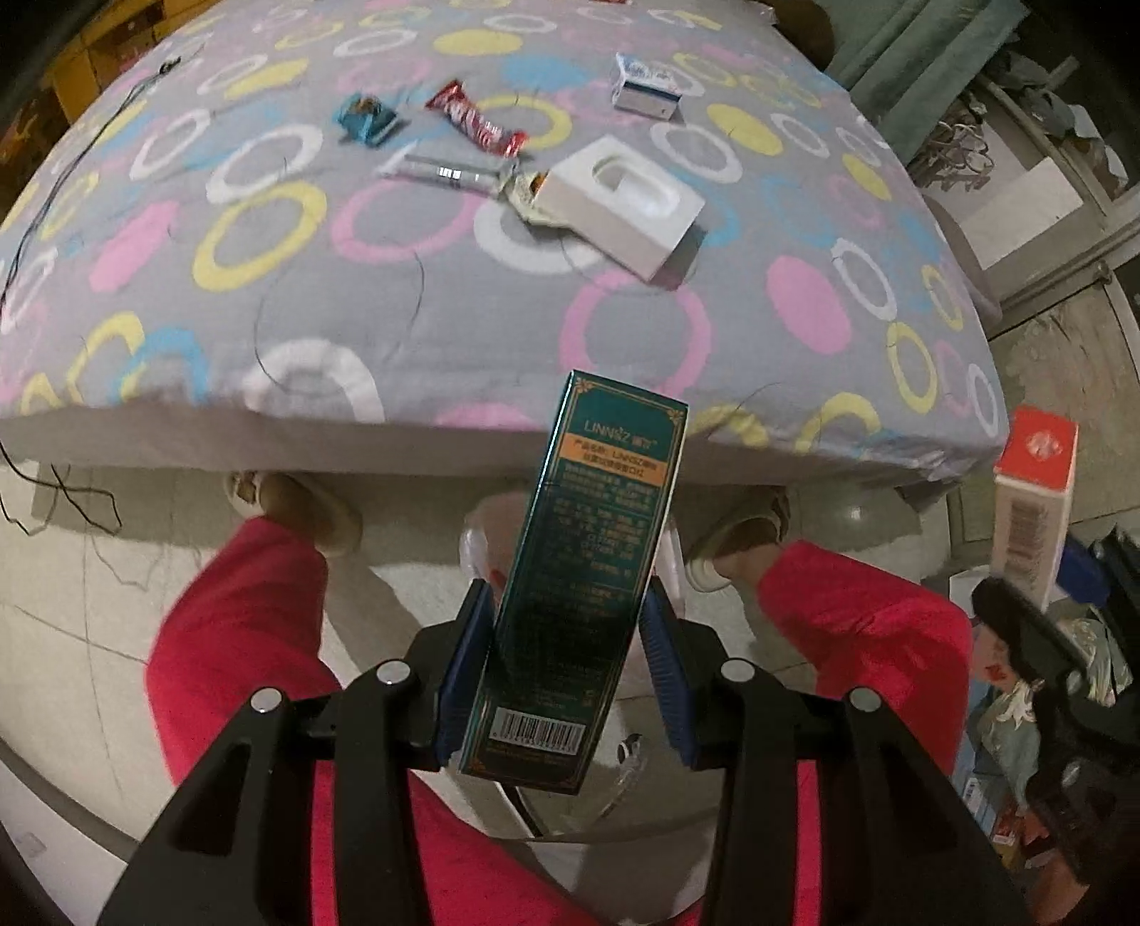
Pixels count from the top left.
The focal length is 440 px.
object width the green carton: 34 mm
camera range to the green carton: 108 mm
